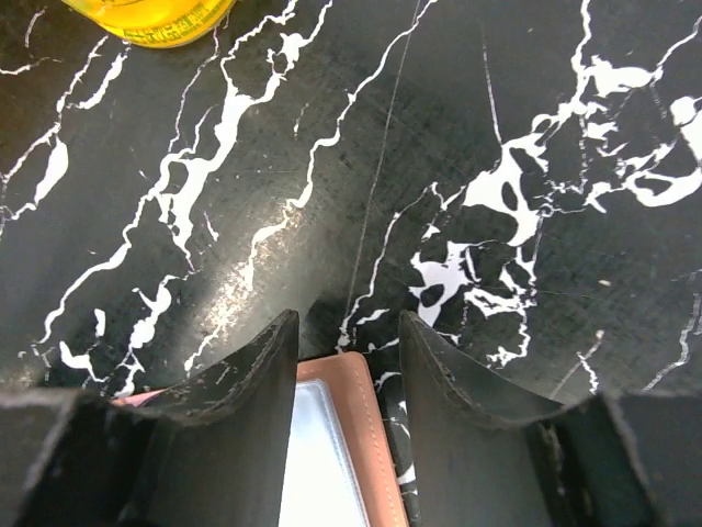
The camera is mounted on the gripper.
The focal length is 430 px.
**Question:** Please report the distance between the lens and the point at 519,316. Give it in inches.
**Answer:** 5.9 inches.

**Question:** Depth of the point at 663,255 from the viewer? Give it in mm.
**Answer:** 140 millimetres.

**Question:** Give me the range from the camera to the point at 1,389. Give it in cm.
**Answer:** 18.6 centimetres.

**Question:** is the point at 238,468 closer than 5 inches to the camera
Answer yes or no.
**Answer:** Yes.

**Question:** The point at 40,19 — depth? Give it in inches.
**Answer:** 6.6 inches.

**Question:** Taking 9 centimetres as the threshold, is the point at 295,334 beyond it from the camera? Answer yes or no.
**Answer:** Yes.

